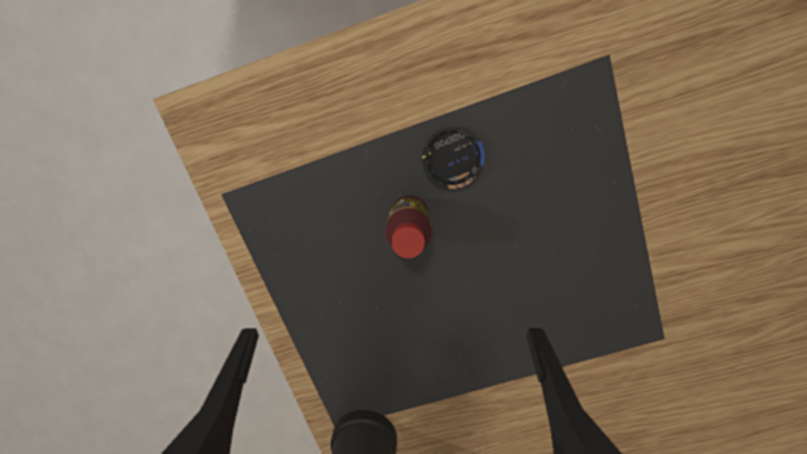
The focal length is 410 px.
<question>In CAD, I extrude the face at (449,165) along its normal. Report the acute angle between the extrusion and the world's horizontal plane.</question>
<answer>90 deg.</answer>
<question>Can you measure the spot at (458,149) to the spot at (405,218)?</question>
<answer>0.110 m.</answer>
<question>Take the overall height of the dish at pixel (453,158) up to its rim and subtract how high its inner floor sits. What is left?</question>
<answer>0.009 m.</answer>
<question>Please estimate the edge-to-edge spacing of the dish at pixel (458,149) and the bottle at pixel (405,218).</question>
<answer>0.025 m.</answer>
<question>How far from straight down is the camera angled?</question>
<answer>17 deg.</answer>
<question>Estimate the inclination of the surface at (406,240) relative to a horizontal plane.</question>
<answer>0 deg.</answer>
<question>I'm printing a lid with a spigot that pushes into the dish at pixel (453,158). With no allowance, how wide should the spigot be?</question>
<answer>0.060 m.</answer>
